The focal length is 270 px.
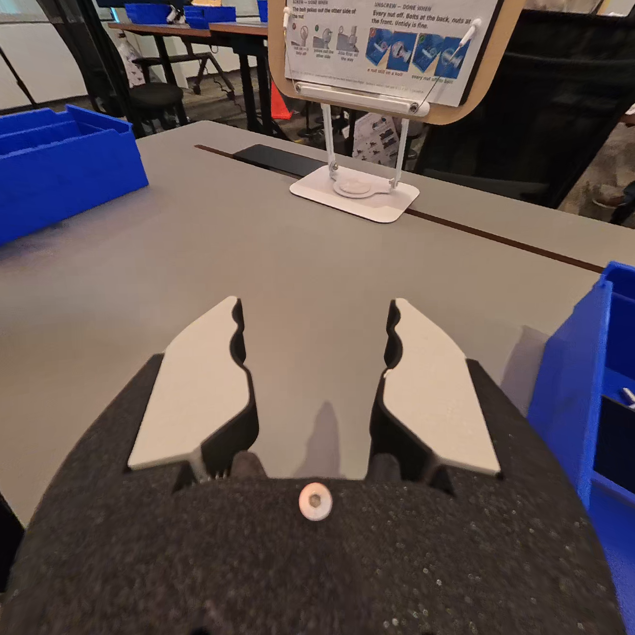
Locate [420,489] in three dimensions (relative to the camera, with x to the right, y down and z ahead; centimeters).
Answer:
(2.0, 3.3, 5.1)

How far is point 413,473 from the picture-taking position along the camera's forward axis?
0.220 feet

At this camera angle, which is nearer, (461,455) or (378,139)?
(461,455)

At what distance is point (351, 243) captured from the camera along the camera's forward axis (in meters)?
0.422

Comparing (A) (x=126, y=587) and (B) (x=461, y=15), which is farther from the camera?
(B) (x=461, y=15)

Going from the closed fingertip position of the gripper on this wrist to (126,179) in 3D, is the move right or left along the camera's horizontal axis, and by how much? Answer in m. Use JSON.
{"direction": "left", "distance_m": 0.356}

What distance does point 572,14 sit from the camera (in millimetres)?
565

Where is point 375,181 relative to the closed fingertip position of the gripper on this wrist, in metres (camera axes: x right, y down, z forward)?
(0.121, -0.273, 0.411)

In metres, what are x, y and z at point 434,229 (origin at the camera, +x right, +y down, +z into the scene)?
(0.198, -0.151, 0.453)

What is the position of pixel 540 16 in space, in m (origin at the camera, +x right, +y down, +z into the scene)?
(0.492, -0.662, 0.586)

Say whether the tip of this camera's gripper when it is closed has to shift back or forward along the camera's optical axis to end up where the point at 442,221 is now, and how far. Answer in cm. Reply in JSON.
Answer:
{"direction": "forward", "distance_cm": 32.7}

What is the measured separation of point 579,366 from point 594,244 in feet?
1.270

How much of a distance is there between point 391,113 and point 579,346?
0.371 meters

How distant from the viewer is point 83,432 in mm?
232

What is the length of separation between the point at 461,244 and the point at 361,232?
0.159 metres

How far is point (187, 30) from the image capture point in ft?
6.090

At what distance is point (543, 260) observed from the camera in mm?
401

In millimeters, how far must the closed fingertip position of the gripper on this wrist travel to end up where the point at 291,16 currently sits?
496

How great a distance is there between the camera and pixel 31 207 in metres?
0.398

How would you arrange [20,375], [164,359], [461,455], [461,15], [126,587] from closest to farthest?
[126,587]
[461,455]
[164,359]
[20,375]
[461,15]

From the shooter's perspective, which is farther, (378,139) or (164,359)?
(378,139)

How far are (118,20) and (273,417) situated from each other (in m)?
6.114

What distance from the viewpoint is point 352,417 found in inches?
9.64

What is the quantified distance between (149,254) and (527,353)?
508 millimetres

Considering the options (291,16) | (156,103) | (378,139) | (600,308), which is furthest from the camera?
(156,103)

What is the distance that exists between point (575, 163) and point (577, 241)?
0.599 m

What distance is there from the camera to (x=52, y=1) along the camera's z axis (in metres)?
1.321
